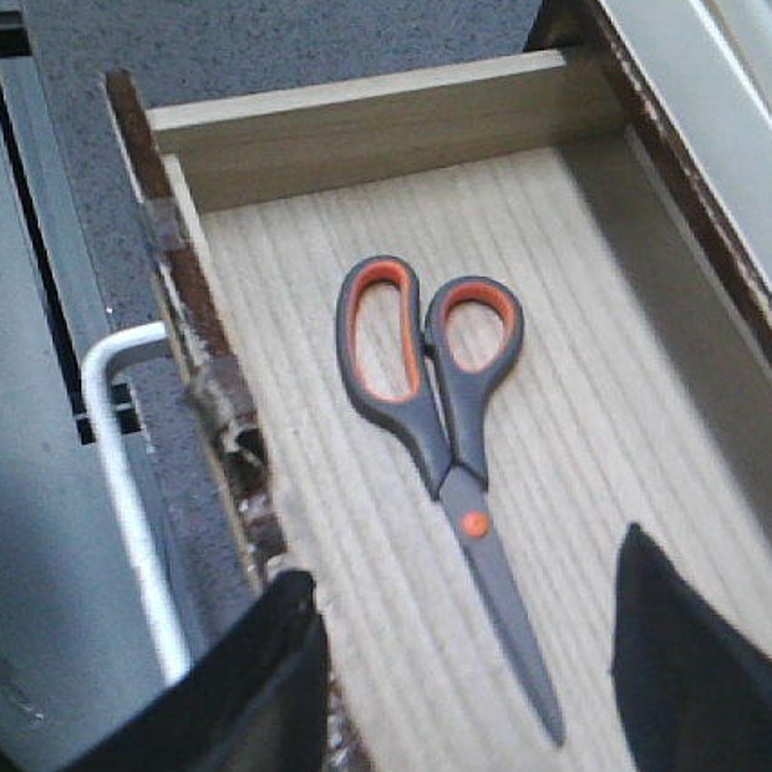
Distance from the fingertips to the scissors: 0.214m.
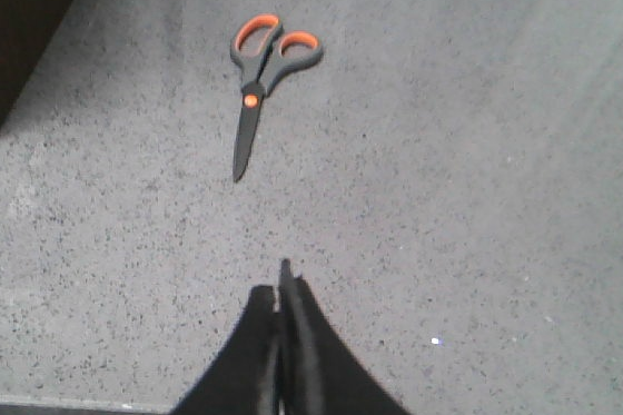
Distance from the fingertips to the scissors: 0.365m.
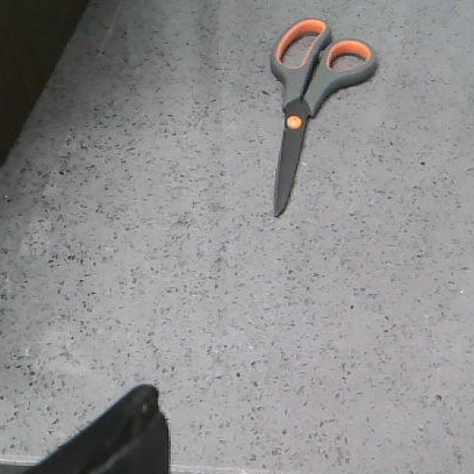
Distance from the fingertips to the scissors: 0.351m.
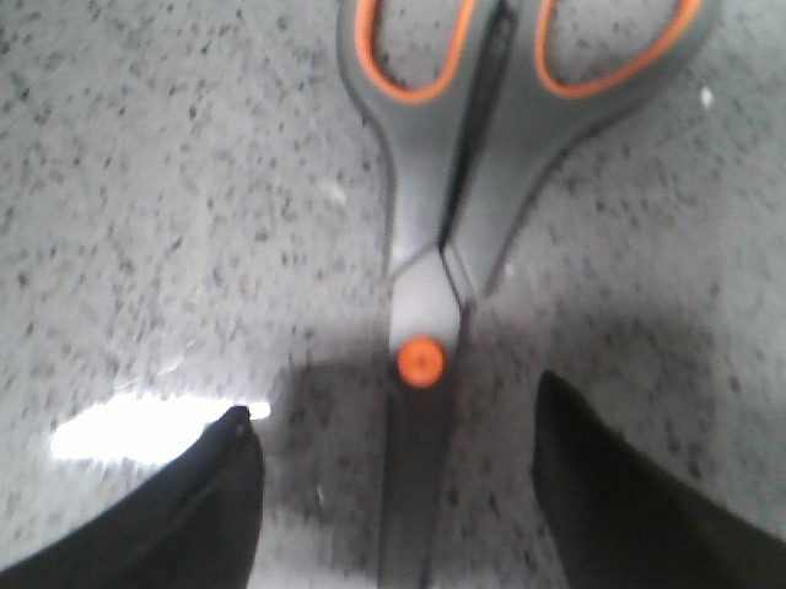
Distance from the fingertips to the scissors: 0.067m.
